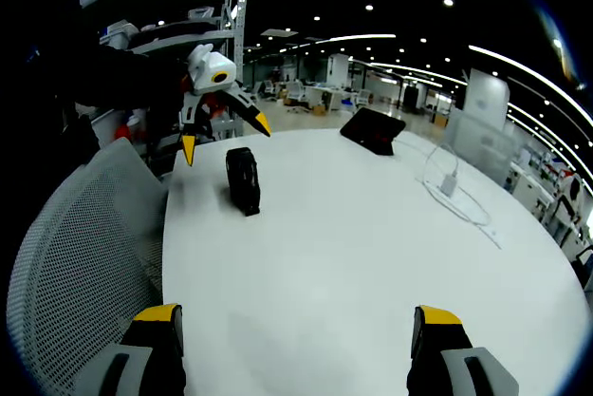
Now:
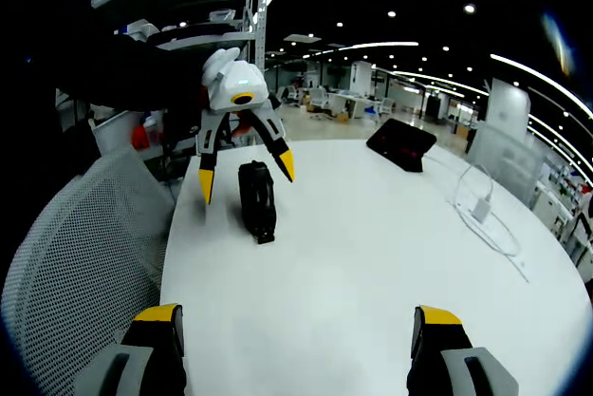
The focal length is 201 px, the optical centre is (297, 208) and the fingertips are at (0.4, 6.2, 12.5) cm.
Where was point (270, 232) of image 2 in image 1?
[256, 205]
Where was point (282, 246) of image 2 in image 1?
[267, 221]
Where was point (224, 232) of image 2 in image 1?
[213, 208]
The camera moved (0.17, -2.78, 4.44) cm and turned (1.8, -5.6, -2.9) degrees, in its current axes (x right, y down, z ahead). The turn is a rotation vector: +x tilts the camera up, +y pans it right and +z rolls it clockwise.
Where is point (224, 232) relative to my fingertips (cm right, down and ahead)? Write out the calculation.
In image 1: (213, 208)
Lens distortion: too large to triangulate
Depth by eye ≈ 28.1 cm
Right of the camera ≈ -10.8 cm
Down from the camera ≈ 3.4 cm
Offset = (right, down, depth) - fingertips = (-10.8, 3.4, 28.1) - (0.4, 6.2, 12.5) = (-11.2, -2.8, 15.6) cm
Would closing now pinch that exact spot? no
